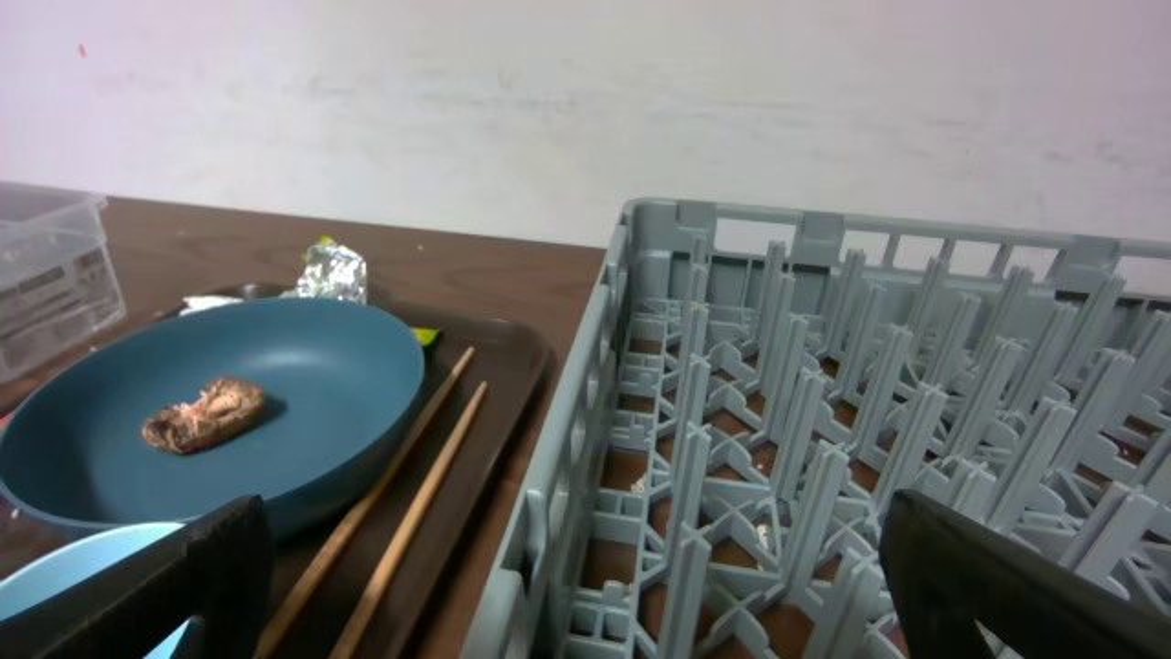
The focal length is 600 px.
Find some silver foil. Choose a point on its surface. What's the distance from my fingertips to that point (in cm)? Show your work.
Where the fingertips would meet: pixel (578, 545), depth ≈ 9.5 cm
Silver foil: pixel (332, 277), depth ≈ 47.4 cm
Ahead = object depth - fingertip depth = 47.4 - 9.5 = 37.9 cm
Right of the fingertips ≈ -19.8 cm
Down from the fingertips ≈ -7.5 cm
Straight-line distance = √(ahead² + right² + down²) = √(37.9² + (-19.8)² + (-7.5)²) = 43.4 cm
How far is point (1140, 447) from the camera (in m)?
0.36
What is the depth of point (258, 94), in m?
0.62
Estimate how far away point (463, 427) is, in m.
0.36
